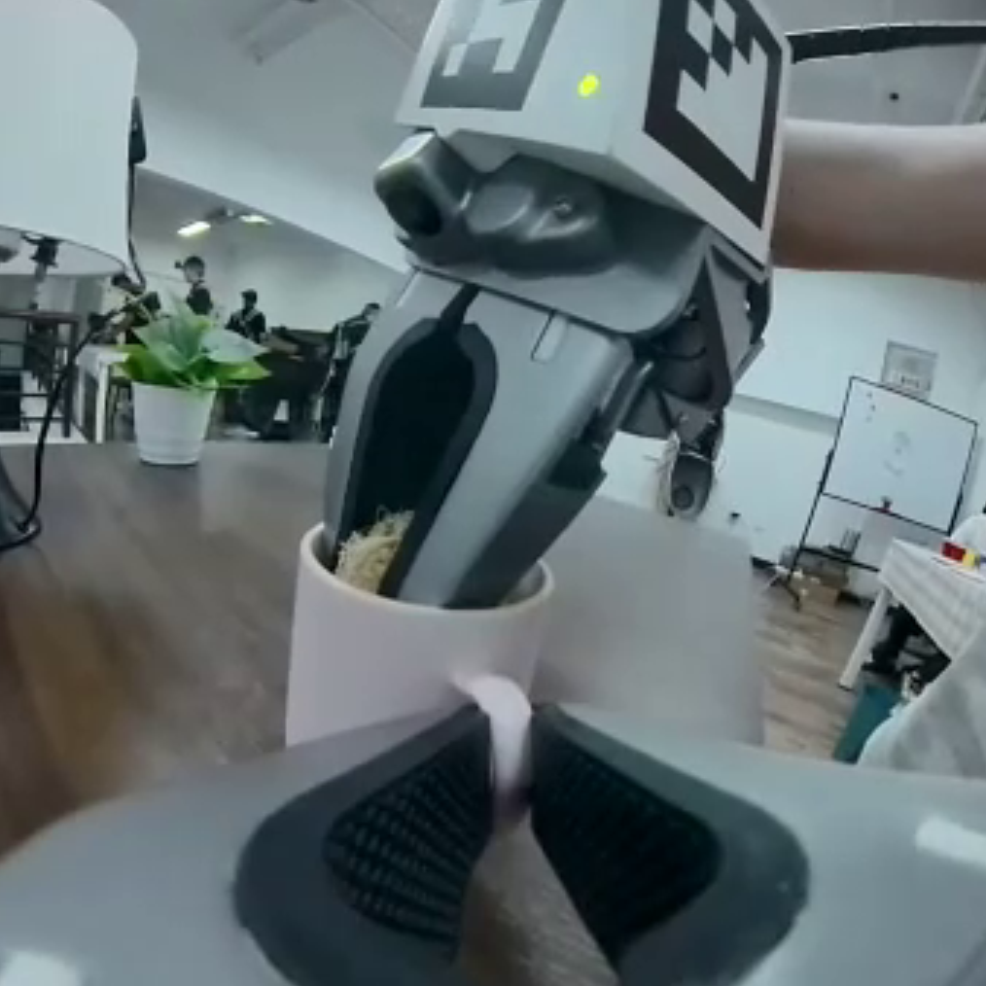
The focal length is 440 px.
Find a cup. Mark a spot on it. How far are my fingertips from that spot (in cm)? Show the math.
Where the fingertips would meet: at (530, 691), depth ≈ 11.0 cm
Cup: at (392, 654), depth ≈ 10.7 cm
Forward = object depth − fingertip depth = 10.7 − 11.0 = -0.3 cm
Right of the fingertips ≈ -3.6 cm
Down from the fingertips ≈ -1.1 cm
Distance = √(forward² + right² + down²) = √((-0.3)² + (-3.6)² + (-1.1)²) = 3.8 cm
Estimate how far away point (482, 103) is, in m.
0.076
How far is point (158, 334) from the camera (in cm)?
39.4
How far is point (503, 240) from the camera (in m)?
0.091
